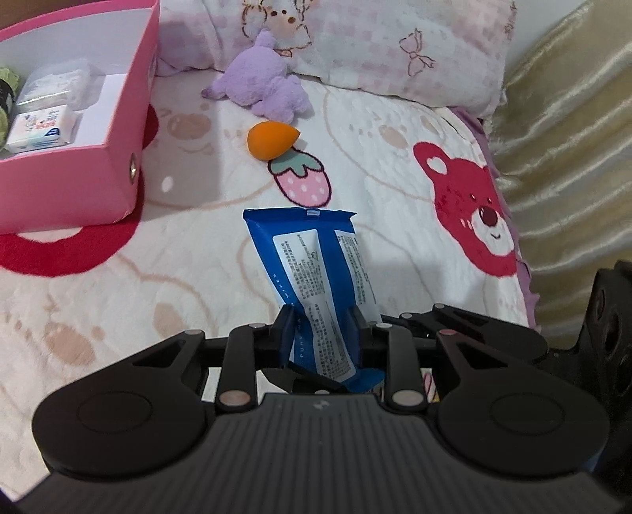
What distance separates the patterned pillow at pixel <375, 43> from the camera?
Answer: About 333 millimetres
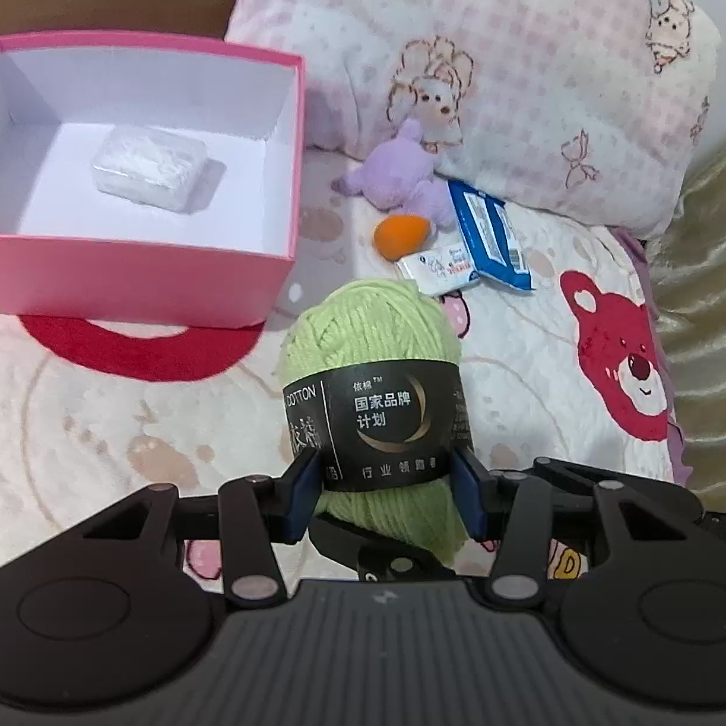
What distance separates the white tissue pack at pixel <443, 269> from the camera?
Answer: About 411 millimetres
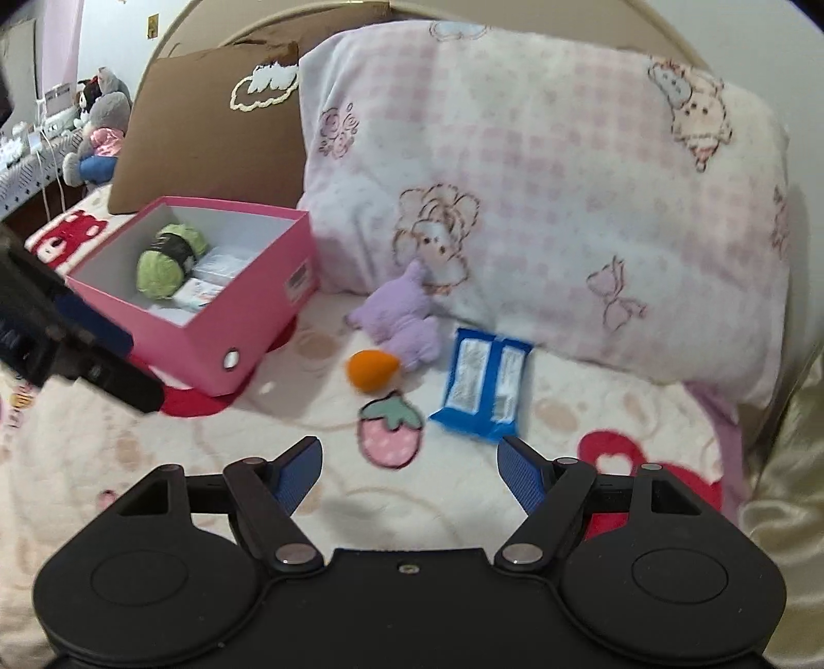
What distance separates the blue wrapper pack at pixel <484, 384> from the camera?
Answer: About 366 millimetres
